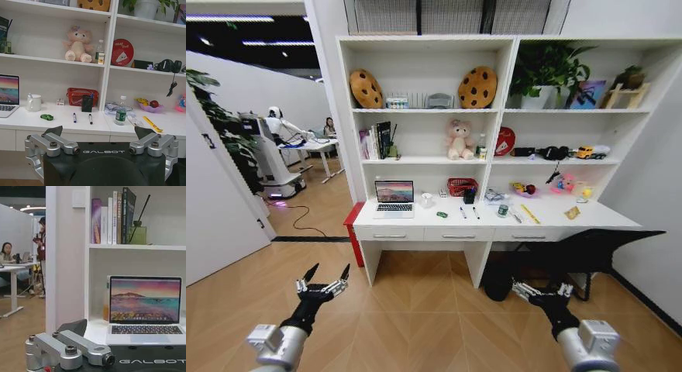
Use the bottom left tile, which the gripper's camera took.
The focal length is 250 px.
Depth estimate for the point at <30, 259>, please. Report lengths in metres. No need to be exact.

Maybe 5.6 m.

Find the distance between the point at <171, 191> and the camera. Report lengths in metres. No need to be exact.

The point at <171, 191> sits about 1.2 m away.

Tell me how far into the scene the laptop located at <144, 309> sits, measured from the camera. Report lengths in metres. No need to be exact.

Roughly 1.0 m.

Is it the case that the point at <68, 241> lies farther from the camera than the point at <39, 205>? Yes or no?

no

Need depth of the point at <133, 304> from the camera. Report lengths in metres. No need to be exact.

About 1.0 m from the camera.

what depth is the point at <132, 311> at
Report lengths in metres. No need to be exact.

Its depth is about 1.0 m.

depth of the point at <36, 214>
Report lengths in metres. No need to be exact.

Close to 6.2 m.

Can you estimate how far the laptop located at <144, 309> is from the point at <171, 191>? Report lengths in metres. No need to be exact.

Best guess: 0.6 m.

